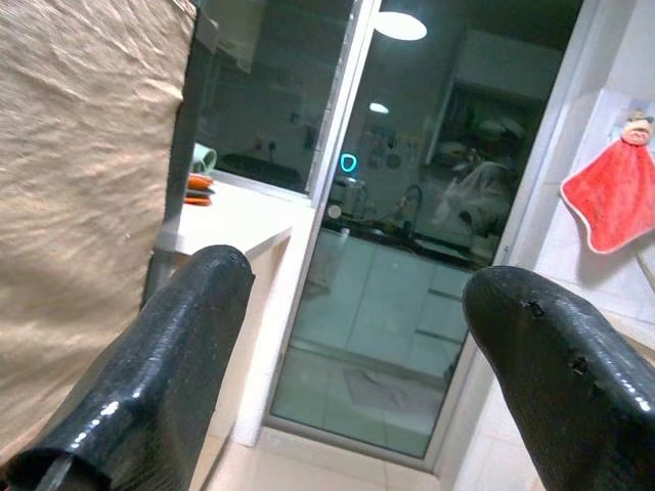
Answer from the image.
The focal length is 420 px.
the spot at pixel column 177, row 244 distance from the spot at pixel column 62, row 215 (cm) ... 27.9
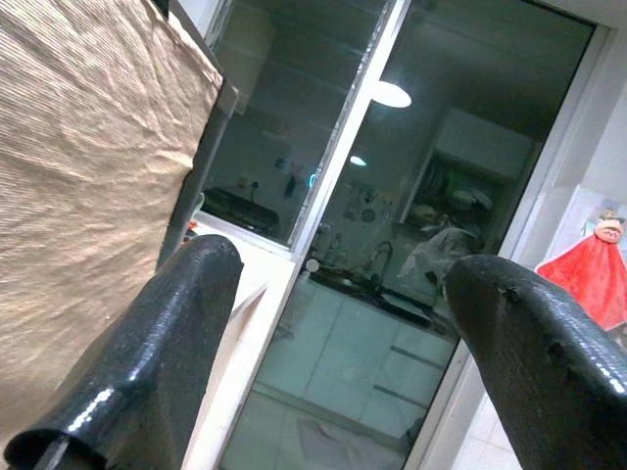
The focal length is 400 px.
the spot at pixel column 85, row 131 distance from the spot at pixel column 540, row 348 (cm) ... 27.2
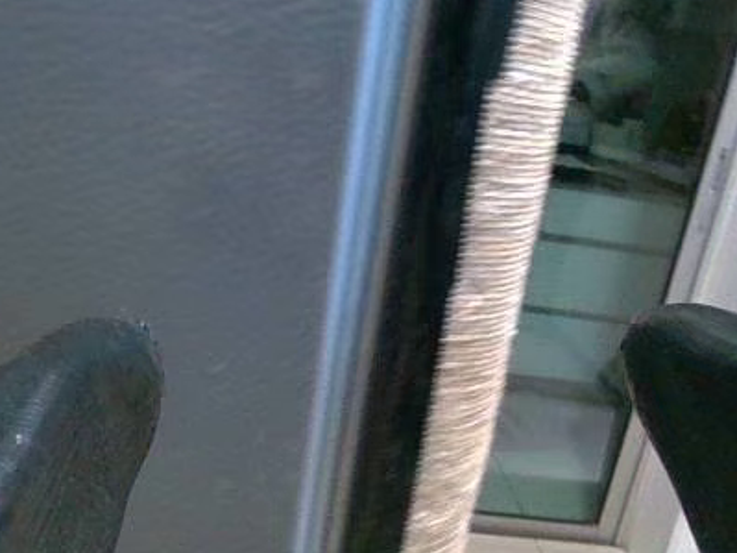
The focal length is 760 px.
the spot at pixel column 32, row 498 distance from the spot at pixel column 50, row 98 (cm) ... 9.4
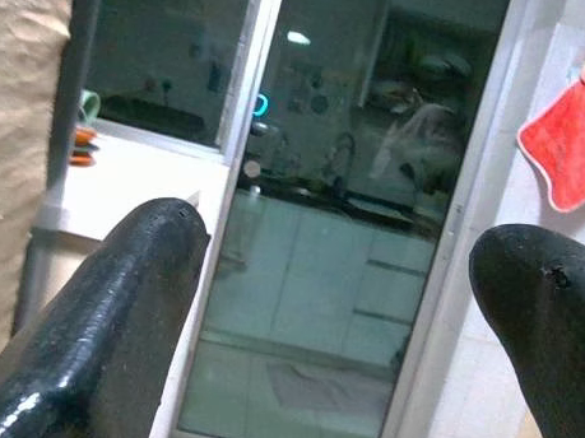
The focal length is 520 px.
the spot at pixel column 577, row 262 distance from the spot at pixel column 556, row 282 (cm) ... 0.4
